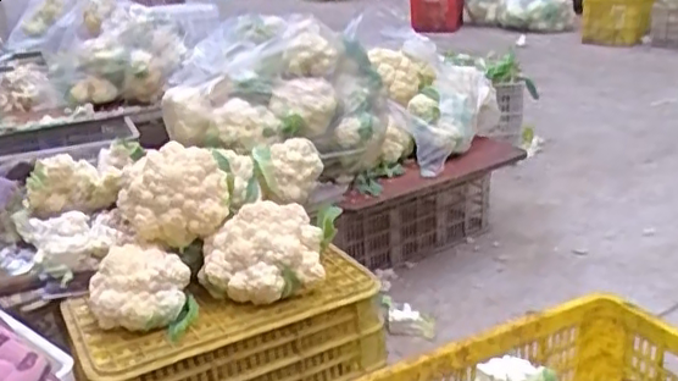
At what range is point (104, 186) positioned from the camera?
5.389 ft

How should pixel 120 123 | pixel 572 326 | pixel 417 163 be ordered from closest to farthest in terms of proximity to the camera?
pixel 572 326, pixel 417 163, pixel 120 123

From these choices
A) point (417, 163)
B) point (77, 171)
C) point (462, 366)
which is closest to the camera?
point (462, 366)

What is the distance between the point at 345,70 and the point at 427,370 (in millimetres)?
966

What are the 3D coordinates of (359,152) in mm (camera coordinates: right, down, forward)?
(48, -91, 1696)

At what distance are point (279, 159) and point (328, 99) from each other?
0.212 meters

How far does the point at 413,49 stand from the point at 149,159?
1123 mm

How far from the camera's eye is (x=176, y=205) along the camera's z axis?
1.224 meters

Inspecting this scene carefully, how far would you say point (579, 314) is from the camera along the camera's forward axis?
1.186 metres

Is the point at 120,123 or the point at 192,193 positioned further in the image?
the point at 120,123

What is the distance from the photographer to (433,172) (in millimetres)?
1827

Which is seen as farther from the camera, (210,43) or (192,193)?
(210,43)

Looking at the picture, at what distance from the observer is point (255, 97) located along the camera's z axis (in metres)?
1.662

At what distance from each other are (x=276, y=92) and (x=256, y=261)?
660 millimetres

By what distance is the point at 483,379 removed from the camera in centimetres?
103.8

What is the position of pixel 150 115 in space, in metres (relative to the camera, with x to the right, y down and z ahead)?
(-0.697, -0.277, 2.658)

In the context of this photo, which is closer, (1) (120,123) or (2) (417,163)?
(2) (417,163)

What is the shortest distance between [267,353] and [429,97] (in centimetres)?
102.3

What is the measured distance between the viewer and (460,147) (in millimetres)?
1844

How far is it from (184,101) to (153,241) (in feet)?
1.702

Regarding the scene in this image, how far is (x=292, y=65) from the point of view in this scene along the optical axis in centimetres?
169.5

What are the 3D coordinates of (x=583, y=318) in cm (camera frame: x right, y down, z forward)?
(40.3, 21.0, 118.5)

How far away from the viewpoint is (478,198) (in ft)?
6.793
